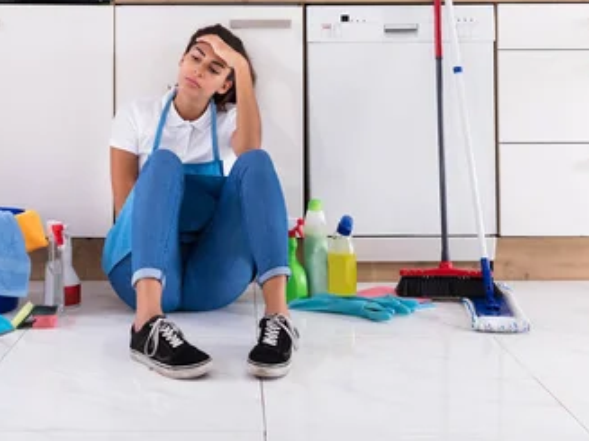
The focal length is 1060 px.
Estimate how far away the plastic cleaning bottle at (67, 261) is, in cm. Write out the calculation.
Edge pixels: (65, 226), (68, 306)
Physical size: about 21.3 cm
Size in the image = sqrt((68 - 65)^2 + (306 - 226)^2) = 80 px
Depth = focal length * physical size / size in the image = 1060 * 21.3 / 80 = 282.2 cm
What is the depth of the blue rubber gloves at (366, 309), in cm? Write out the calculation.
Edge pixels: (289, 303), (424, 305)
Physical size: about 34.4 cm
Size in the image = sqrt((424 - 289)^2 + (305 - 303)^2) = 135 px
Depth = focal length * physical size / size in the image = 1060 * 34.4 / 135 = 270.1 cm
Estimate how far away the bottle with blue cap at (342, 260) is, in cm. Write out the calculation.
Edge pixels: (344, 214), (344, 296)
Physical size: about 22.6 cm
Size in the image = 296 - 214 = 82 px
Depth = focal length * physical size / size in the image = 1060 * 22.6 / 82 = 292.1 cm
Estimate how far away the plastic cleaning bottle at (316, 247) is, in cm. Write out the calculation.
Edge pixels: (315, 198), (315, 295)
Physical size: about 27.0 cm
Size in the image = 295 - 198 = 97 px
Depth = focal length * physical size / size in the image = 1060 * 27.0 / 97 = 295.1 cm
